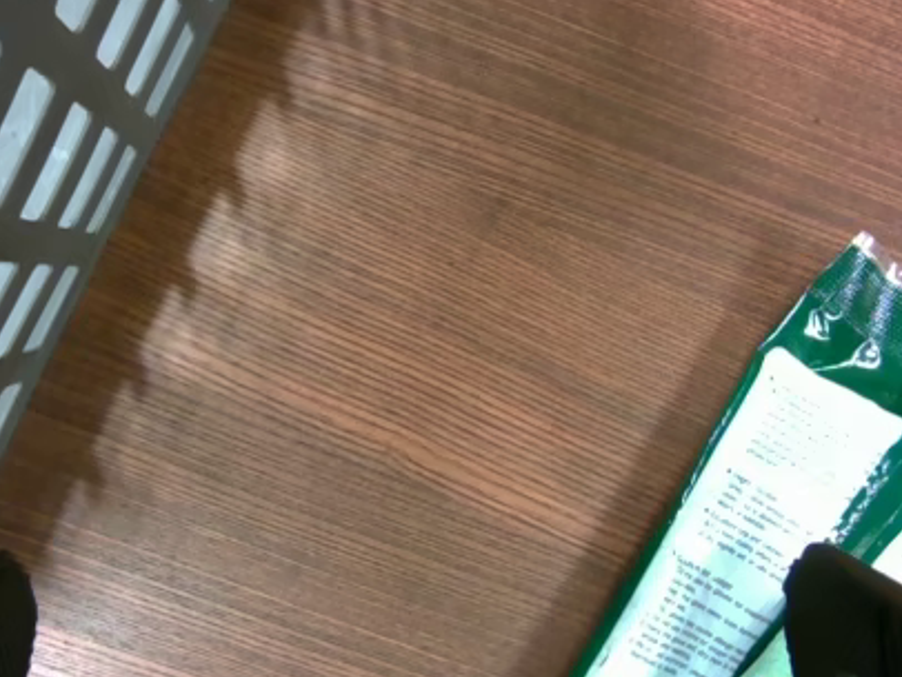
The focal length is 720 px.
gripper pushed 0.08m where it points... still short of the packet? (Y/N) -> Y.
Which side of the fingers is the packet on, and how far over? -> Right: 0.167m.
